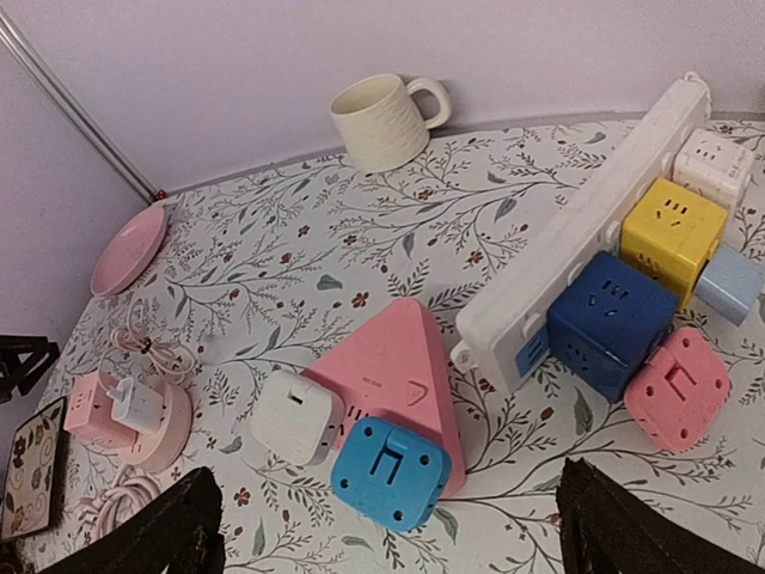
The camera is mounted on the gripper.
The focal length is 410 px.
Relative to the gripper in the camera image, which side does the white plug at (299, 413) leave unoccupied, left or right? right
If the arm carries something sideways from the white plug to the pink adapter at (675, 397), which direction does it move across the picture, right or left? right
